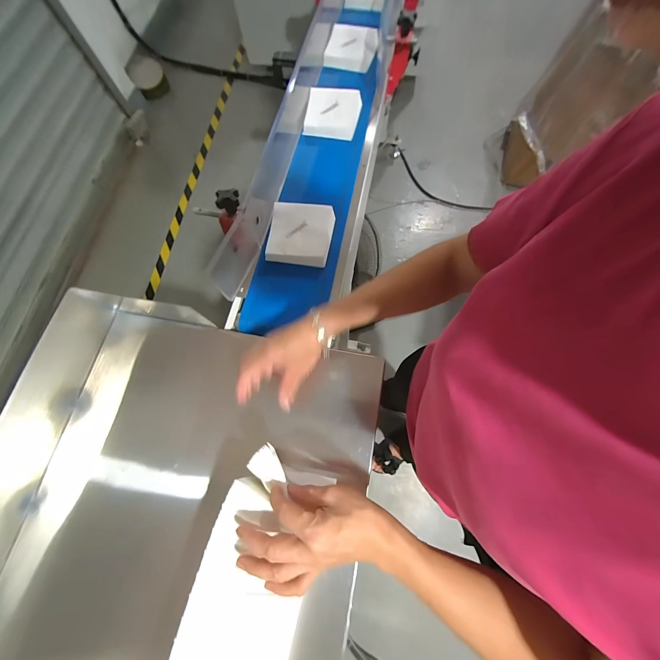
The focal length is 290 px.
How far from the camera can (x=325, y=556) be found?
0.26m

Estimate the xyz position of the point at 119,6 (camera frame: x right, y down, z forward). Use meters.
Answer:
(-1.247, -1.916, 1.688)

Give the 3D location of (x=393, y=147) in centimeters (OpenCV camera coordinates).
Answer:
(36.1, -104.8, 163.6)

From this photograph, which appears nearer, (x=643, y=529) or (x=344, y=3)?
(x=643, y=529)

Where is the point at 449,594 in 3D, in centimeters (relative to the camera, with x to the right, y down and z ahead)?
(11.0, 24.5, 26.4)

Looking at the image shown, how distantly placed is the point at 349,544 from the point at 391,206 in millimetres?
1643

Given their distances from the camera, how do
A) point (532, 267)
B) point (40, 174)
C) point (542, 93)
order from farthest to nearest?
1. point (40, 174)
2. point (542, 93)
3. point (532, 267)

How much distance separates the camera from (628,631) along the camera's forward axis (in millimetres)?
148

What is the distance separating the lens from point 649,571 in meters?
0.14

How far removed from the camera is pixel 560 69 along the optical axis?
1132 millimetres

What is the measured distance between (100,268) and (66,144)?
28.34 inches

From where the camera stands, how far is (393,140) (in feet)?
5.25

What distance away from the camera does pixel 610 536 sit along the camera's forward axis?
0.15 metres

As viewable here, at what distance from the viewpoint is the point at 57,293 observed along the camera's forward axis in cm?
174.2

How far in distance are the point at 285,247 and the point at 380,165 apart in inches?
55.16

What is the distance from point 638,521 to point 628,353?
82 mm

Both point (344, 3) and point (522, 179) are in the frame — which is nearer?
point (344, 3)

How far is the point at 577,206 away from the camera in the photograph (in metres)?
0.18

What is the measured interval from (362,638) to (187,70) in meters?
3.20

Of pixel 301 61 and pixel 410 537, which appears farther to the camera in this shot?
pixel 301 61

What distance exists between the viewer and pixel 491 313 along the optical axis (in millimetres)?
218

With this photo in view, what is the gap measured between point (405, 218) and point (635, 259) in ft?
5.07

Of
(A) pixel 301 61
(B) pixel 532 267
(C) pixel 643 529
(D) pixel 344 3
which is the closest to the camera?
(C) pixel 643 529
